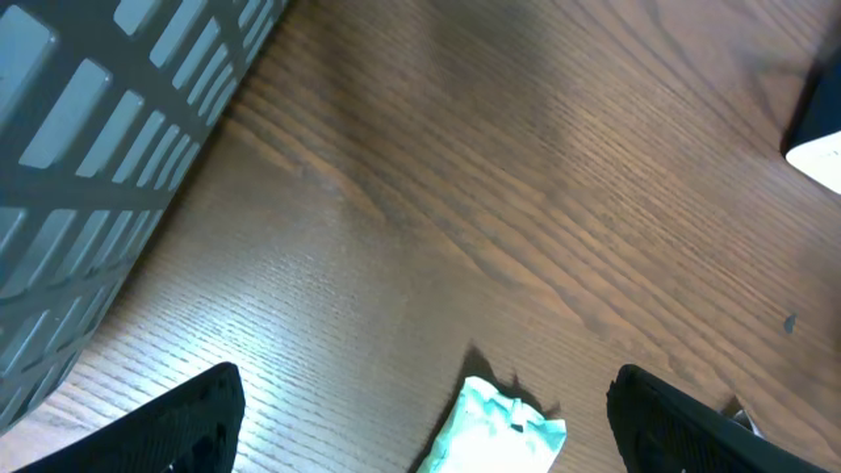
The horizontal direction the grey basket seen at (124, 70) must move in the image to reach the pale green packet seen at (497, 438) is right.
Sliding the pale green packet seen at (497, 438) over to the grey basket seen at (124, 70) would move it in the image in this vertical direction: up.
In distance from the camera, the grey basket seen at (124, 70) compared with the pale green packet seen at (497, 438) is closer.
